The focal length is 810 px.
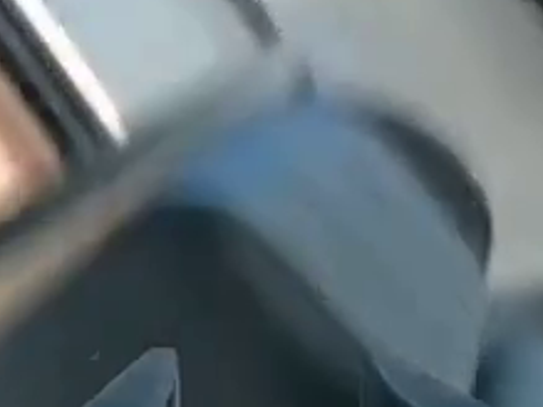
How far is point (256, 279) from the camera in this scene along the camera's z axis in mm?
178

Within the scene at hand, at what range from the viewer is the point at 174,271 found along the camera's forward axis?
17.9cm

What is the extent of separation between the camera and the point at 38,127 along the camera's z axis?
0.385 m

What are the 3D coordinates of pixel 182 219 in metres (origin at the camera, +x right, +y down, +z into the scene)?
(-0.020, 0.004, 0.180)

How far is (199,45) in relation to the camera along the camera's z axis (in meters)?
1.702

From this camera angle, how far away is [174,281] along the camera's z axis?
17.9 centimetres

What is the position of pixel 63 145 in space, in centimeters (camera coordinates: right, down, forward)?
(-10.1, -2.8, 38.6)

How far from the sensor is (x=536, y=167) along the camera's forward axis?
83.59 inches

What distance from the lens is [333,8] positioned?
74.61 inches

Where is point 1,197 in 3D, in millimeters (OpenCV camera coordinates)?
(-124, -3, 361)

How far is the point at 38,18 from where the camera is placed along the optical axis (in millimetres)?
396

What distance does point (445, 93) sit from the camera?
2019 millimetres
